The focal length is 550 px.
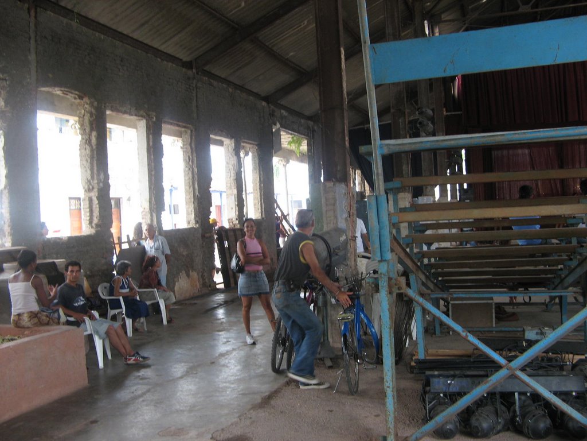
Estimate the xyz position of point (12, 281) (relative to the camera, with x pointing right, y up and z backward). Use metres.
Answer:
(-2.82, -0.61, -5.58)

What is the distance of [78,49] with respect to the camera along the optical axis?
8711 millimetres

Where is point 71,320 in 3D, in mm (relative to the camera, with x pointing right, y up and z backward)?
(-2577, -1164, -6445)

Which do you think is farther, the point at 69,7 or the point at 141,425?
the point at 69,7

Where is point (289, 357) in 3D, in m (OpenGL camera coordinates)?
(-0.04, -1.41, -5.70)

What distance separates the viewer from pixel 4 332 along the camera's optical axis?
17.8 ft

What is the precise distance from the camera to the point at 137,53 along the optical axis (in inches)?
400

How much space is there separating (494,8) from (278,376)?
58.5ft

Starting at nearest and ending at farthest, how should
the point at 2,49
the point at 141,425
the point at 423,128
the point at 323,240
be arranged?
the point at 141,425 → the point at 323,240 → the point at 2,49 → the point at 423,128

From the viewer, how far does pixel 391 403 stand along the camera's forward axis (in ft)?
10.8

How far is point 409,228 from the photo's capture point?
5.38 meters

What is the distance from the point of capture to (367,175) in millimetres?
23984

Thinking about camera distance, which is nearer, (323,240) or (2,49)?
(323,240)

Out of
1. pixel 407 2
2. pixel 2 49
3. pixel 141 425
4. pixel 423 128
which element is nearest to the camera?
pixel 141 425

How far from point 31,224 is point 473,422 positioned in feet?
20.8

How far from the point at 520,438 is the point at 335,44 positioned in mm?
5417

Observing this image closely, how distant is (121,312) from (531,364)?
5.35 m

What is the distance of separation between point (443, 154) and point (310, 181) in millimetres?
5439

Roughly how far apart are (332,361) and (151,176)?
6.05m

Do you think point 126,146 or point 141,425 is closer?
point 141,425

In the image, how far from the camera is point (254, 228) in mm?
7094

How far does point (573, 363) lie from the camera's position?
4.45m

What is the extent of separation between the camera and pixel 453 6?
17078 millimetres
